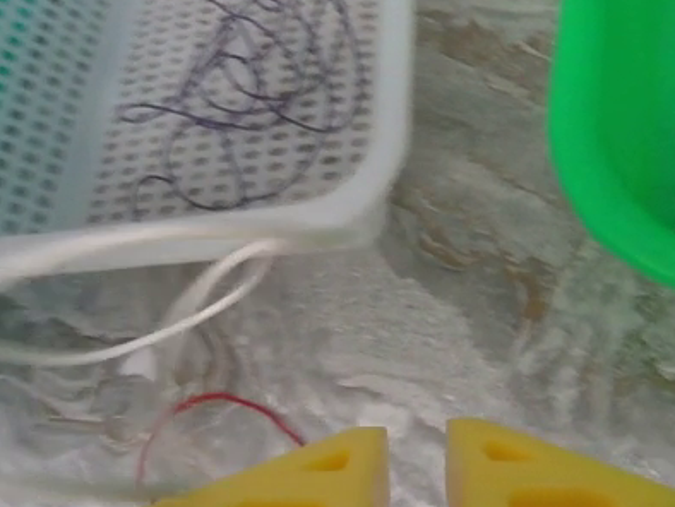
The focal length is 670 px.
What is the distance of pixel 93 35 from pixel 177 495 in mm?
286

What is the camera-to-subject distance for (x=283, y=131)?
1.215ft

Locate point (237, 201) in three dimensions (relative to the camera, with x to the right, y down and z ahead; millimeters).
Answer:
(-52, -28, 363)

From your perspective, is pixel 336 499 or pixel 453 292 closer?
pixel 336 499

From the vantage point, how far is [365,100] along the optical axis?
1.181 ft

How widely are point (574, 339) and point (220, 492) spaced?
0.234m

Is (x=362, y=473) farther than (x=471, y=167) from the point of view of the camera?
No

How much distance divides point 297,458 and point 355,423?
0.224 m

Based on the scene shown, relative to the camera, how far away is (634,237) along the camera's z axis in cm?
19.1

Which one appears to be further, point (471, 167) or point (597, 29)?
point (471, 167)

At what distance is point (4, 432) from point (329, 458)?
1.105 feet

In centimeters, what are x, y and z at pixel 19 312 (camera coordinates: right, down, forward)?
(-17.6, 3.2, 39.5)

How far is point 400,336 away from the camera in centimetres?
31.0

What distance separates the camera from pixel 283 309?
33.6 cm

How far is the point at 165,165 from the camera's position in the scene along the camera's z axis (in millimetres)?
390

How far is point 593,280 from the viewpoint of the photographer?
287mm

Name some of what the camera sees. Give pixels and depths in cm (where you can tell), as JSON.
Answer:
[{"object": "dark purple cable", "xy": [262, 45]}, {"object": "green basket", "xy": [586, 175], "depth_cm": 20.3}, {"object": "red cable", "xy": [215, 396]}]

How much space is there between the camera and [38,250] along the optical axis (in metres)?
0.260
